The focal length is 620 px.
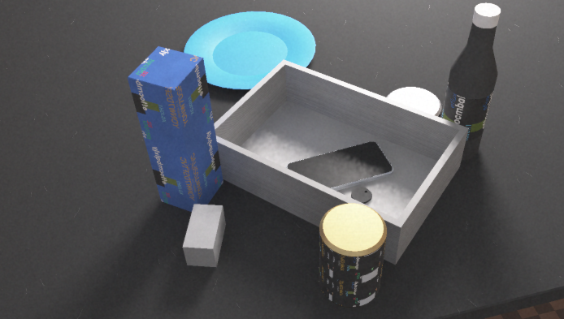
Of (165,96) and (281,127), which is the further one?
(281,127)

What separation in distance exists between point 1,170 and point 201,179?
1.091 ft

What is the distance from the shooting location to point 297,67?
3.101ft

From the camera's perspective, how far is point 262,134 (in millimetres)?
950

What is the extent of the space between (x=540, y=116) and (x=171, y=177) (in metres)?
0.567

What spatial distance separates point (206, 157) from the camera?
81.2 cm

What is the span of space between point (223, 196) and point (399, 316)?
292 mm

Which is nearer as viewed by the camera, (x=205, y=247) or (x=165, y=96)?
(x=165, y=96)

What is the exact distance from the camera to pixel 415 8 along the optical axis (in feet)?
3.876

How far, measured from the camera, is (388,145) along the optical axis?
0.921m

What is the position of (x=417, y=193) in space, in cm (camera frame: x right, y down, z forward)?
(16.5, 4.2, 75.9)

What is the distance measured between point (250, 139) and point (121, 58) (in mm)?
329

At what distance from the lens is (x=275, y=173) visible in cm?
80.4

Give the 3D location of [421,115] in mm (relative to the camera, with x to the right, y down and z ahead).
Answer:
(192, -61, 858)

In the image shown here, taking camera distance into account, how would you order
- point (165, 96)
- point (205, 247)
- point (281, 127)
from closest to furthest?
point (165, 96)
point (205, 247)
point (281, 127)

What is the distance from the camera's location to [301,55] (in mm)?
1072

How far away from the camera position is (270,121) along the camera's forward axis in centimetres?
97.0

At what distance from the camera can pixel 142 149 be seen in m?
0.941

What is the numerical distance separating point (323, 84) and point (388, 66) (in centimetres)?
18.2

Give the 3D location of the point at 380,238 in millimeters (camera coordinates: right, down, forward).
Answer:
(106, 85, 670)

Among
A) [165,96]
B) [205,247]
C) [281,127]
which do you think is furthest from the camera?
[281,127]

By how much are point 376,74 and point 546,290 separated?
45.3cm
